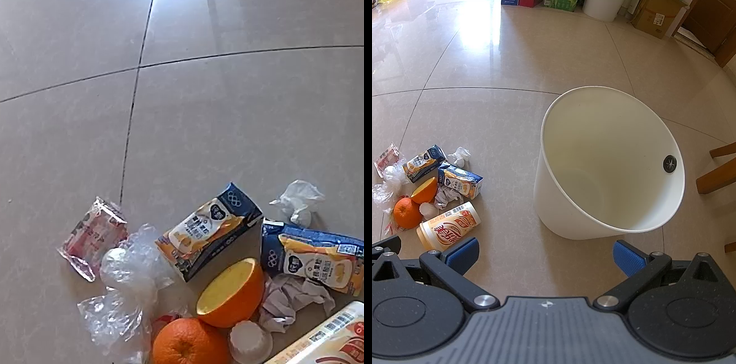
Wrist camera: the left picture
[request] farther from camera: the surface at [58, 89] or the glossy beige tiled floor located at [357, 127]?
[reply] the surface at [58, 89]
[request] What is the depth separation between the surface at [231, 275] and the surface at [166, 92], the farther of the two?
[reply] 18.9 centimeters
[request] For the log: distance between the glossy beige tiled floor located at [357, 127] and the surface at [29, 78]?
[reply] 53.2 centimeters
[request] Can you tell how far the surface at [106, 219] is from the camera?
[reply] 55.2 centimeters
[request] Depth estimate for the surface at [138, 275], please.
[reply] 47.0 centimeters
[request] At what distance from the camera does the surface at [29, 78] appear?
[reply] 74.8 centimeters
